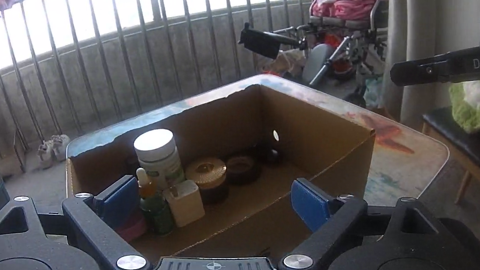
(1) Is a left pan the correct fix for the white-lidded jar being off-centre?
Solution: yes
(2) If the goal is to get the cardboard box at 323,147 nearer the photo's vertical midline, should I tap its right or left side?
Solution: right
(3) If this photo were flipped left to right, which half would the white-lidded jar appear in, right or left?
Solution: right
